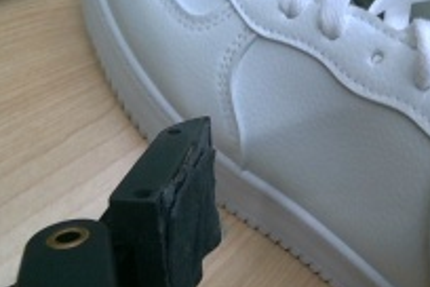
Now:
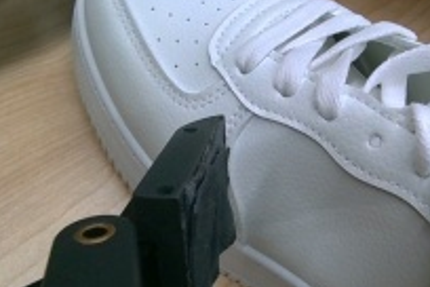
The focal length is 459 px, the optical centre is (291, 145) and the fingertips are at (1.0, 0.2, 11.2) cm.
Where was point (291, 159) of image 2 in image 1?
[293, 78]
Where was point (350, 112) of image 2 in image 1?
[353, 31]
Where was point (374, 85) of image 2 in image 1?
[377, 12]
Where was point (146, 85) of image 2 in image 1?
[152, 8]
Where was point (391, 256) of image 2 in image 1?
[388, 173]
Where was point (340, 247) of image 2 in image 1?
[338, 167]
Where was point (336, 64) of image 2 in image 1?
out of view
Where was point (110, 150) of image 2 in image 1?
[114, 81]
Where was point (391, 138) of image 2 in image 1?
[392, 54]
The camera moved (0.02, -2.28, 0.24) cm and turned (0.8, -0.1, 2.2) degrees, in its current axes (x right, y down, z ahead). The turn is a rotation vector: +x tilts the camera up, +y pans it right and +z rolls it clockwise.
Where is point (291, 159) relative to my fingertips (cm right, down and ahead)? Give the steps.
Match in image 1: (293, 78)
Lens distortion: small
Corrected for the turn = (293, 78) rotated by (-0.8, 0.1, -2.2) degrees = (291, 84)
Parallax in y = 84 - 159 = -75 px
Pixels from centre = 84 - 145 = -61 px
Depth = (focal length × move down - pixels from centre × move ahead) / parallax = (459 × (-2.28) - (-61) × 0.24) / (-75) = (-1046.52 - (-14.64)) / (-75) = -1031.88 / (-75) = 13.8 cm
Right of the camera = (x - centre x) × depth / focal length = (291 - 291) × 13.8 / 459 = 0.0 cm
Down from the camera = (y - centre y) × depth / focal length = (159 - 145) × 13.8 / 459 = 0.4 cm
From the fingertips = (right, down, depth) - fingertips = (0.0, 0.4, 13.8) - (1.0, 0.2, 11.2) = (-1.0, 0.2, 2.6) cm
Between the fingers? no
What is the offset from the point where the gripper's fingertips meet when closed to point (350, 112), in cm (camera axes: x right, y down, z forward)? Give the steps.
Match in image 1: (353, 31)
Lens distortion: small
Corrected for the turn = (353, 31) rotated by (-0.8, 0.1, -2.2) degrees = (349, 35)
Parallax in y = 35 - 112 = -77 px
Pixels from centre = 35 - 145 = -110 px
Depth = (focal length × move down - pixels from centre × move ahead) / parallax = (459 × (-2.28) - (-110) × 0.24) / (-77) = (-1046.52 - (-26.4)) / (-77) = -1020.12 / (-77) = 13.2 cm
Right of the camera = (x - centre x) × depth / focal length = (350 - 291) × 13.2 / 459 = 1.7 cm
Down from the camera = (y - centre y) × depth / focal length = (112 - 145) × 13.2 / 459 = -0.9 cm
From the fingertips = (right, down, depth) - fingertips = (1.7, -0.9, 13.2) - (1.0, 0.2, 11.2) = (0.7, -1.1, 2.0) cm
Between the fingers? no
